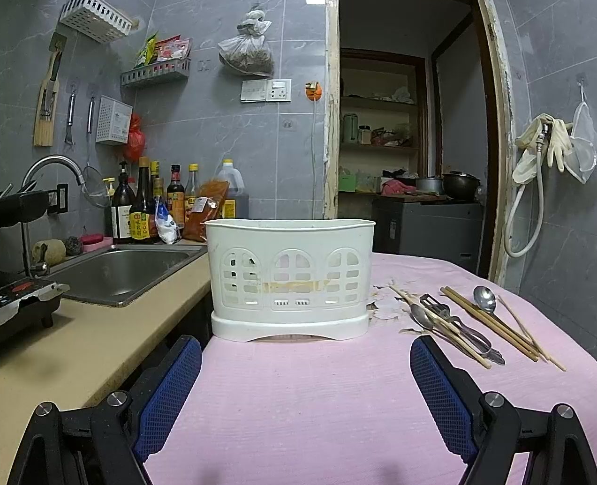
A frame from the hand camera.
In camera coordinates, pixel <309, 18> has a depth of 0.833 m.
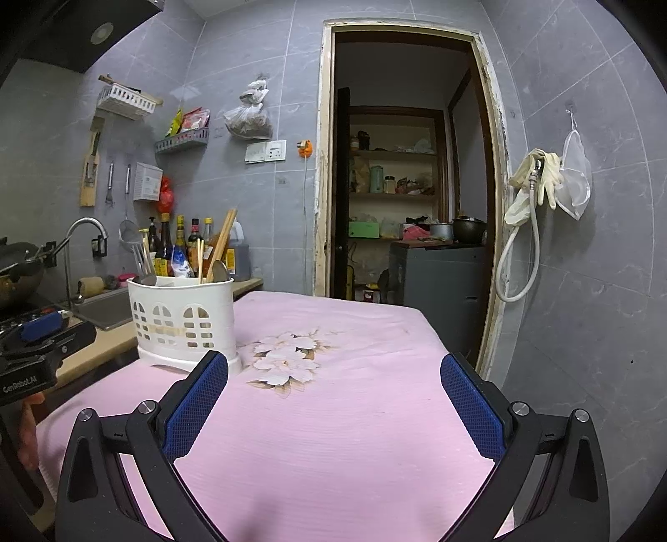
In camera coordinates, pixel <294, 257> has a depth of 0.962 m.
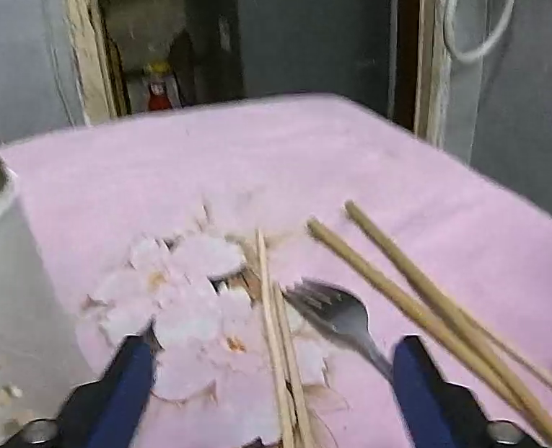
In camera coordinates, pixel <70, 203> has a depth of 0.342 m.
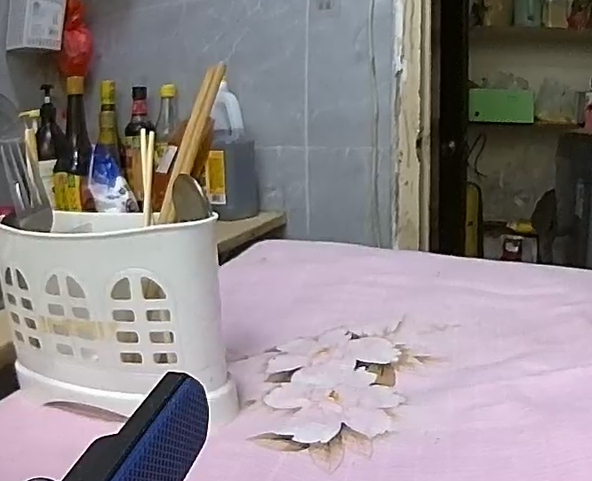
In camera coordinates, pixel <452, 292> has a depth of 0.537 m.
